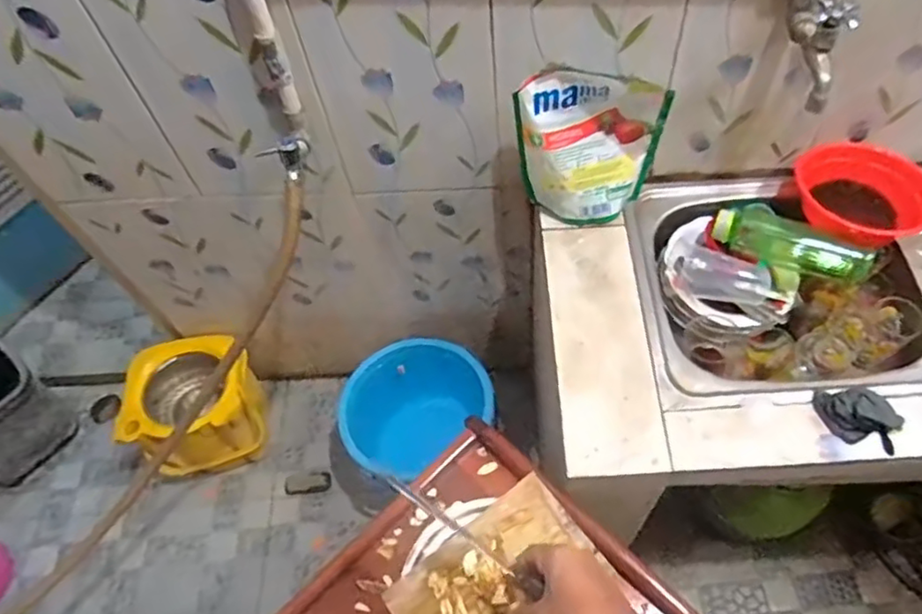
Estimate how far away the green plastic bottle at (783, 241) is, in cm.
93.5
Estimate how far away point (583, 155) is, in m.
0.852
